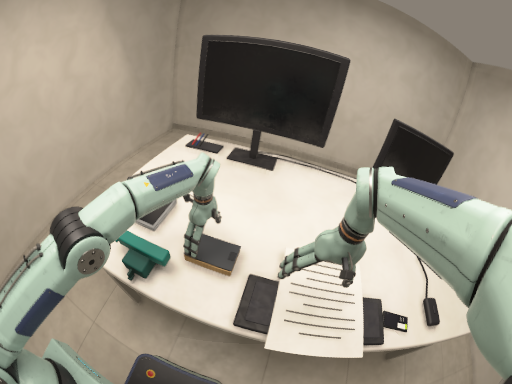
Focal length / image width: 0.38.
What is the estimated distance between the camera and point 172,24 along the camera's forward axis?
6.852ft

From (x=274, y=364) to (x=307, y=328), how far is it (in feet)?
2.561

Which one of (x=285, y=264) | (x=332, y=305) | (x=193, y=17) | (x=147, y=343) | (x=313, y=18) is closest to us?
(x=285, y=264)

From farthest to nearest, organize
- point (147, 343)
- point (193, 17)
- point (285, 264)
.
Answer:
point (193, 17) > point (147, 343) > point (285, 264)

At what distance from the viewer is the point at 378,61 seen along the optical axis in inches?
76.05

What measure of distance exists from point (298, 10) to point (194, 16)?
5.341ft

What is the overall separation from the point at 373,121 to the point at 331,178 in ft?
6.672

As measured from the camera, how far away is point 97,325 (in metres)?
0.790

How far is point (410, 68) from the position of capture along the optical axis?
5.882 feet

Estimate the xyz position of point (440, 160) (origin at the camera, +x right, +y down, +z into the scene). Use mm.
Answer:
(1275, -218, 890)

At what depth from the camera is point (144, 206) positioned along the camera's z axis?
1.013 feet

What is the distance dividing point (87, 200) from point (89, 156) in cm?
54.5

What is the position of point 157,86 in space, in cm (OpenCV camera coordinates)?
(-159.3, -170.6, 252.2)

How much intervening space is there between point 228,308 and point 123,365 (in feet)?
3.434

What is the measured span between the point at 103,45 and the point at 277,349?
9.507 feet

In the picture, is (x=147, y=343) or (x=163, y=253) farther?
(x=147, y=343)

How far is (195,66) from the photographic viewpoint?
262.8cm

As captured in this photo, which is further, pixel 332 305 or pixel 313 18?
pixel 313 18

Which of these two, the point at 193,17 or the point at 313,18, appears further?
the point at 193,17

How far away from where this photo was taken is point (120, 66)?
1.652 metres

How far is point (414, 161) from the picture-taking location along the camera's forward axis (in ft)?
3.182

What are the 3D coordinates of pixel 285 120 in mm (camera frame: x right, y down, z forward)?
(172, -417, 1066)

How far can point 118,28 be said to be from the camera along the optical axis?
128.6cm
